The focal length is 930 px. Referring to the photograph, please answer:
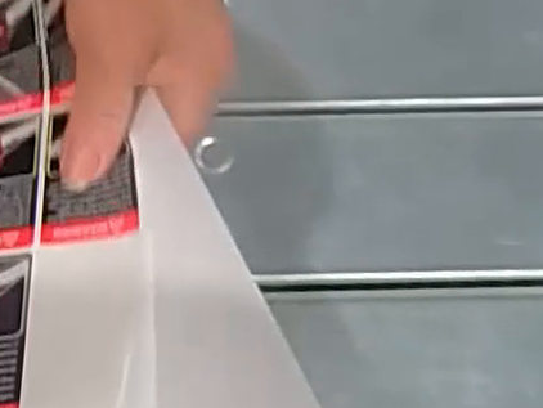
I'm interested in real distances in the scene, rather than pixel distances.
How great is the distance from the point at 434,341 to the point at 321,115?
0.14 meters

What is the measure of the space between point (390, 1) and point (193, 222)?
0.30 metres

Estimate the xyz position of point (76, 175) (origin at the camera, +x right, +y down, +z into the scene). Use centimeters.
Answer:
(-6.9, -1.0, 32.4)

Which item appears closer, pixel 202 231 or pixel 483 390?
pixel 202 231

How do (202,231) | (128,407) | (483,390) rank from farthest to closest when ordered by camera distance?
(483,390), (202,231), (128,407)

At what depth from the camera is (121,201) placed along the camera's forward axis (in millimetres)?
320

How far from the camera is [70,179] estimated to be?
0.32 metres

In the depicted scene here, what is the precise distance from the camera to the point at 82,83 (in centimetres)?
31.0

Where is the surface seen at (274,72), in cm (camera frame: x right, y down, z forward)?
(0.2, -7.6, 53.7)

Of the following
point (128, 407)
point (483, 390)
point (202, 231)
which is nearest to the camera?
point (128, 407)

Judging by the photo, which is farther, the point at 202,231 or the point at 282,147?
the point at 282,147

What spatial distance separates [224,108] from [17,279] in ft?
0.82

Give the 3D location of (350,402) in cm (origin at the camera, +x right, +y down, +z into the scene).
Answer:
(4.1, 10.4, 50.7)

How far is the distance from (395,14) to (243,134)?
0.12 meters

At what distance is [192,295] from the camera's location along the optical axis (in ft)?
0.94

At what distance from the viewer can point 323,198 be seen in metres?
0.53

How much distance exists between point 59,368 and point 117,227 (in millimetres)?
54

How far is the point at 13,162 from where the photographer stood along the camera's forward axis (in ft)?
1.11

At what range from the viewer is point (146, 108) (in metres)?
0.33

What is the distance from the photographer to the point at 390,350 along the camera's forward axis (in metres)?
0.52

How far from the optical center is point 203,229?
0.972 feet

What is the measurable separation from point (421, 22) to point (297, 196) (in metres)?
0.13
